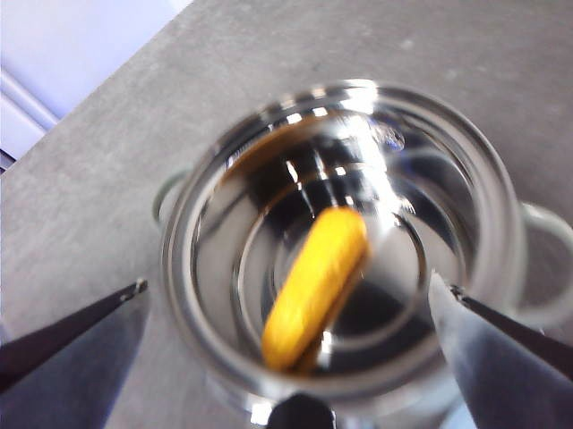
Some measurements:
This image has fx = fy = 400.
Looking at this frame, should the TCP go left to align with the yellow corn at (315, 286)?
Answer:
nope
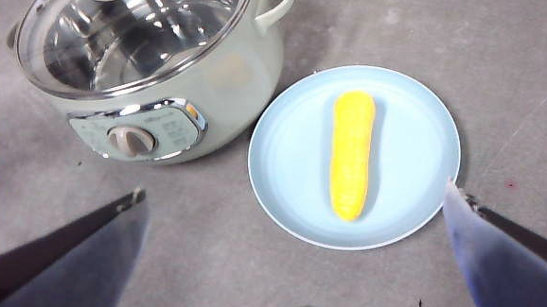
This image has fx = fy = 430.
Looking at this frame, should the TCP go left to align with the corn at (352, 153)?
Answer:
nope
